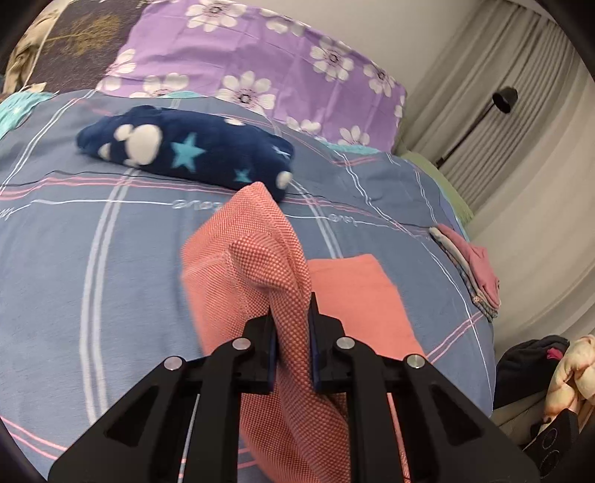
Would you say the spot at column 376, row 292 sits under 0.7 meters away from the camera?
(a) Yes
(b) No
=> a
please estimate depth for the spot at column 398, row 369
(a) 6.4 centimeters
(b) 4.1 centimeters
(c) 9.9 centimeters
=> a
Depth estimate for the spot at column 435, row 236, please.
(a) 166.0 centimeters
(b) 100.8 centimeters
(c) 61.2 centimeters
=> c
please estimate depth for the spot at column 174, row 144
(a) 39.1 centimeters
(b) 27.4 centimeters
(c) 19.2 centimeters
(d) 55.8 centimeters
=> b
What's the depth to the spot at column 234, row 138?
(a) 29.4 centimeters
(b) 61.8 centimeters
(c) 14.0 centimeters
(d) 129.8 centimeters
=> a
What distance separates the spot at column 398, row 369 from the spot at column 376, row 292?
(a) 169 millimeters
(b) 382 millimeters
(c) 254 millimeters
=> c
